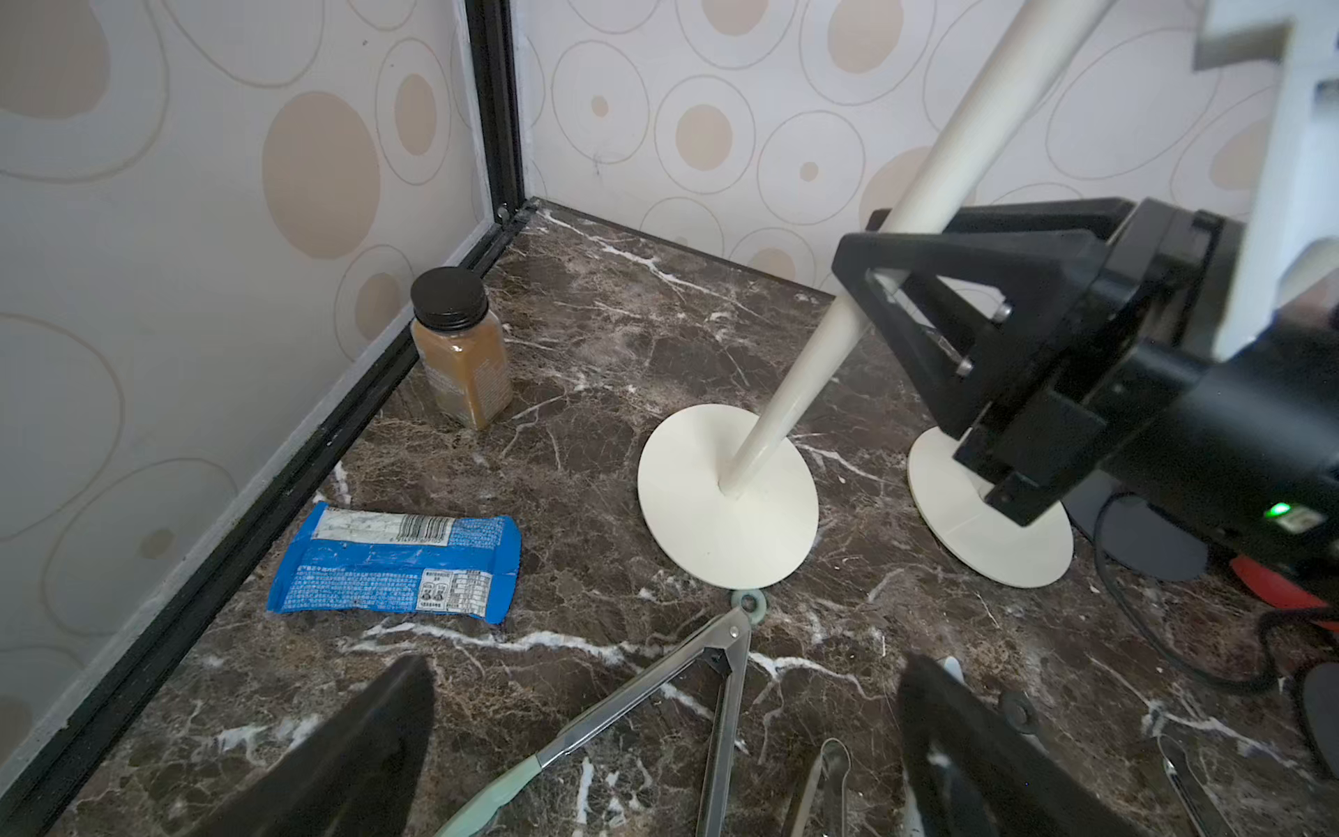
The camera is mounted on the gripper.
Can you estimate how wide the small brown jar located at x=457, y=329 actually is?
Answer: Somewhere near 53 mm.
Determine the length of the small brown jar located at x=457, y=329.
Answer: Roughly 106 mm.
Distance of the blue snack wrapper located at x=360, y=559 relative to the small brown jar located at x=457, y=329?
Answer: approx 141 mm
